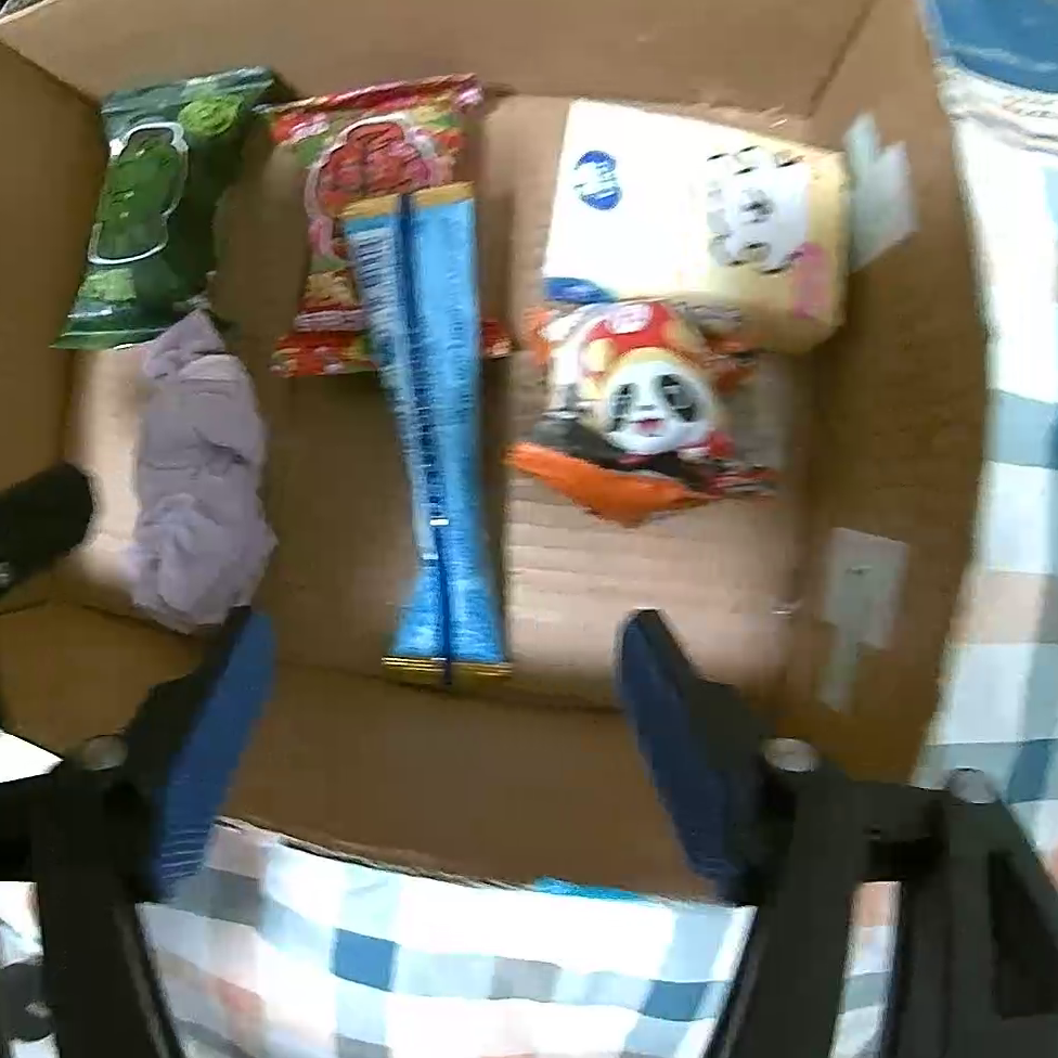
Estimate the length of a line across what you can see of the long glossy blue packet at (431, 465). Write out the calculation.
True span ≈ 17.2 cm
Endpoints: (407, 195), (451, 680)
Span in pixels = sqrt((451 - 407)^2 + (680 - 195)^2) = 487 px
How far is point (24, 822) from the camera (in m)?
0.06
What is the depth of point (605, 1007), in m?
0.22
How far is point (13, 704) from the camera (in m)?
0.17
